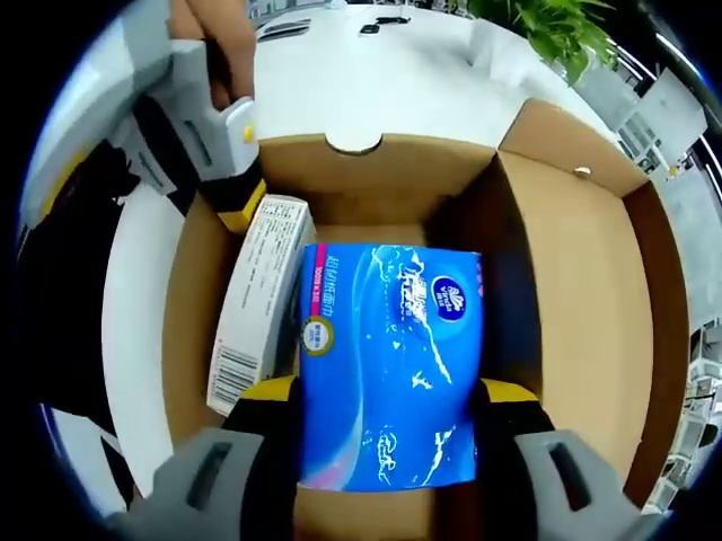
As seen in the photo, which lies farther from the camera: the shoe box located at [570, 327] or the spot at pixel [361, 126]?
The spot at pixel [361, 126] is the more distant one.
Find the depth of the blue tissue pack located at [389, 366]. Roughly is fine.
0.10 m from the camera.
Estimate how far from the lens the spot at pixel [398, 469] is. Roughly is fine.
Depth: 0.09 m.
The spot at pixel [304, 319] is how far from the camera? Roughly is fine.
Looks like 0.11 m.
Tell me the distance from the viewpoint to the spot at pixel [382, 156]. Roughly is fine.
The depth is 0.11 m.
